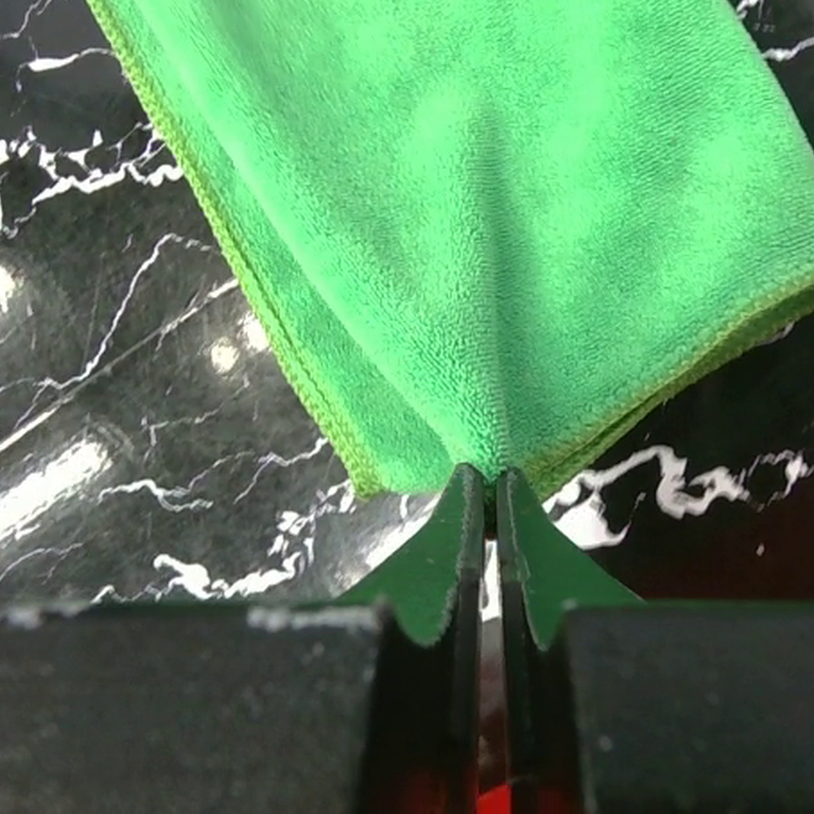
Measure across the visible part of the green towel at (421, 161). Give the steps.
Physical span ≈ 15.3 cm
Edge pixels: (231, 263), (725, 1)
Span in pixels = sqrt((725 - 231)^2 + (263 - 1)^2) = 559 px
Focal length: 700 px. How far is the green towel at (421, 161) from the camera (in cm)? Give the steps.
Distance from the camera = focal length * physical span / span in pixels = 700 * 15.3 / 559 = 19.2 cm
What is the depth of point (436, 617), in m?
0.074
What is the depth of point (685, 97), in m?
0.179
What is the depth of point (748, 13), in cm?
18.8
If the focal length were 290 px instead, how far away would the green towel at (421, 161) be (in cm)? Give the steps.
Distance from the camera = focal length * physical span / span in pixels = 290 * 15.3 / 559 = 7.9 cm
